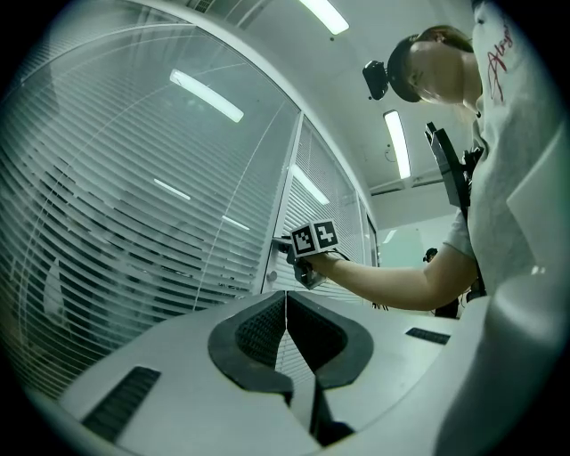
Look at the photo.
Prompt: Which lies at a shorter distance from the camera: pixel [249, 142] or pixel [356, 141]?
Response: pixel [249, 142]

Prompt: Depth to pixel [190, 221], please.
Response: 28.6 centimetres

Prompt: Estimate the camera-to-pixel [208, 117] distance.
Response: 35.0 centimetres

